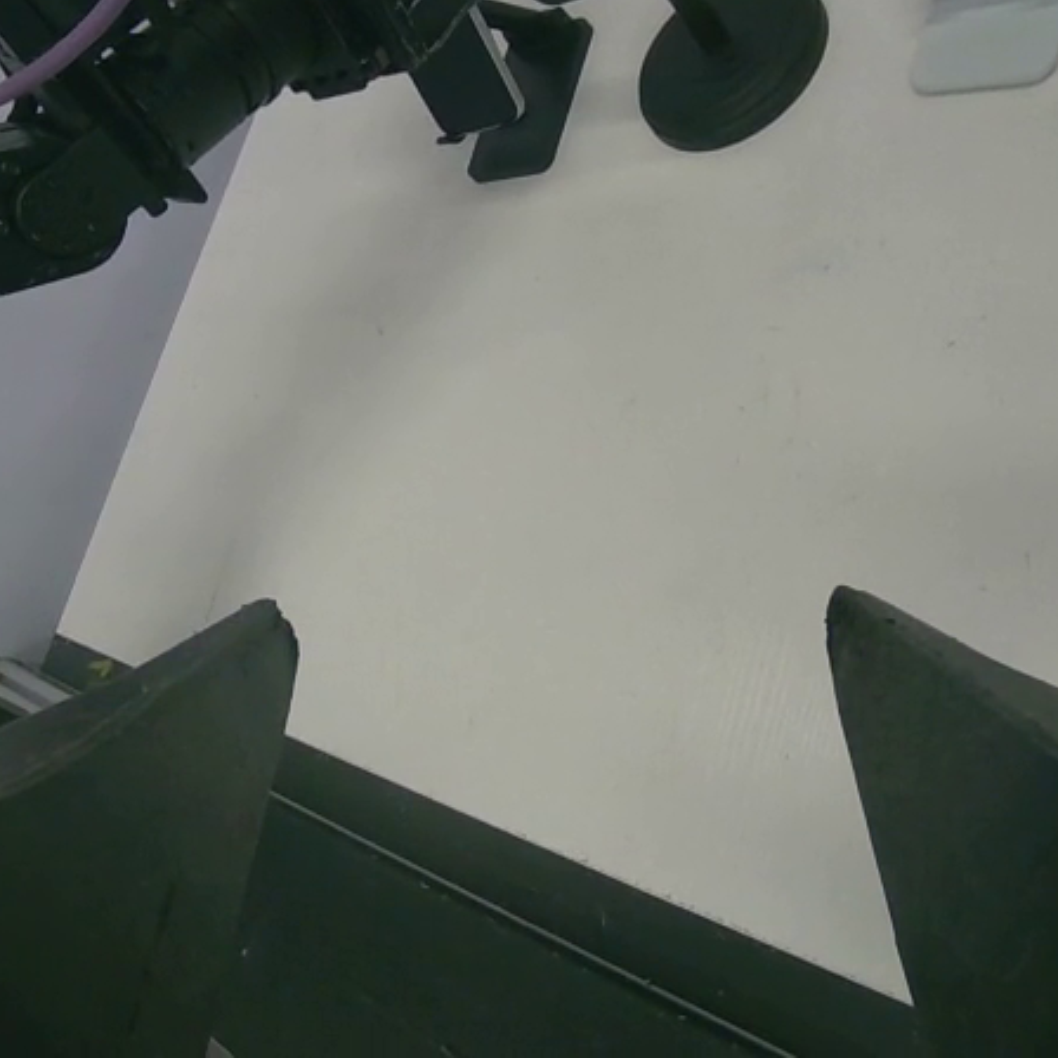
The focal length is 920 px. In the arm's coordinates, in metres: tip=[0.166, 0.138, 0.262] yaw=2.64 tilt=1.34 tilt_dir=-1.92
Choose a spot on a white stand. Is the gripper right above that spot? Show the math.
White stand: pixel (1002, 8)
Spot straight below the gripper: (946, 776)
Offset right in the picture ≈ 0.082 m
Offset up in the picture ≈ 0.343 m
Picture right, in the arm's axes = (cos(yaw), sin(yaw)) = (cos(2.64), sin(2.64)) = (-0.877, 0.481)
Picture up, in the arm's axes = (-sin(yaw), cos(yaw)) = (-0.481, -0.877)
Move = offset right × picture right + offset up × picture up = 0.082 × (-0.877, 0.481) + 0.343 × (-0.481, -0.877) = (-0.237, -0.261) m
New position = tip + move = (0.166, 0.138) + (-0.237, -0.261) = (-0.071, -0.123) m
Length of the move = √((-0.237)² + (-0.261)²) = 0.353 m
Lined up (within 0.02 m)? 0.353 ≥ 0.02, so no
